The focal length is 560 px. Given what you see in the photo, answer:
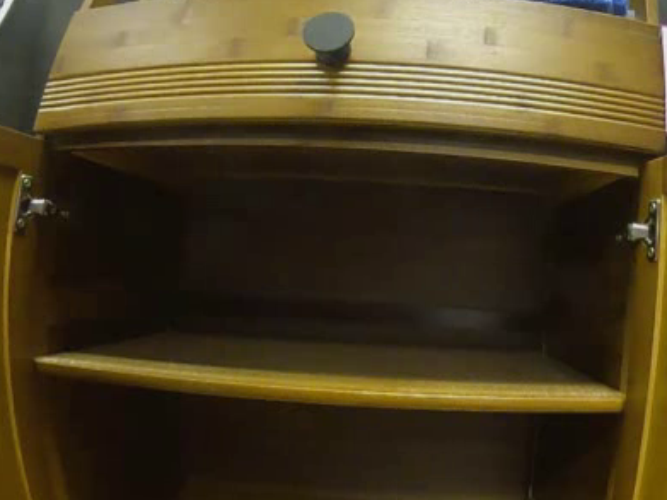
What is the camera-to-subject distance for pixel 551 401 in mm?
421

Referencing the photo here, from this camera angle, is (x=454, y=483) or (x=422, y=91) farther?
(x=454, y=483)

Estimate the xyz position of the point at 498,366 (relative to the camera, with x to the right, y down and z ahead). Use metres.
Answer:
(0.185, 0.149, 0.581)

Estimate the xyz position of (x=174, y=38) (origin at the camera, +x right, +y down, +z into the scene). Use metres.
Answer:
(-0.147, -0.206, 0.427)

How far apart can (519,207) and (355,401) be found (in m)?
0.478

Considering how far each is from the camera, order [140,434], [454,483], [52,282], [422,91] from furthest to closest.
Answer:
1. [454,483]
2. [140,434]
3. [52,282]
4. [422,91]

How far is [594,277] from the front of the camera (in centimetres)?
53.5

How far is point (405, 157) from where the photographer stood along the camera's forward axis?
1.538ft

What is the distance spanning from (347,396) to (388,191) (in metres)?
0.439

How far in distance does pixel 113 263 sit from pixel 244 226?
0.825 ft

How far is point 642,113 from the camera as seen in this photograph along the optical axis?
40.0cm

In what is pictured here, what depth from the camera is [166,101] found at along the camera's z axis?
16.76 inches

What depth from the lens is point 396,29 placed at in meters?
0.419

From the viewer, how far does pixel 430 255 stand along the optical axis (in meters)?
0.792

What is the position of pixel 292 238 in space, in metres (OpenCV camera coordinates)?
(-0.062, -0.021, 0.819)

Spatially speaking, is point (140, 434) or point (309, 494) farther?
point (309, 494)

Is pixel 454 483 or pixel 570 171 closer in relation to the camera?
pixel 570 171

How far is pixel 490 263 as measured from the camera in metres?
0.779

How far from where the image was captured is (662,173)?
37.5cm

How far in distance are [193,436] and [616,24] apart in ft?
2.801

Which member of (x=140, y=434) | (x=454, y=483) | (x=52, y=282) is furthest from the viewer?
(x=454, y=483)

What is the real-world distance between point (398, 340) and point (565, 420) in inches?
10.53

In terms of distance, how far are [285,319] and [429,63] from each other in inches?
20.04
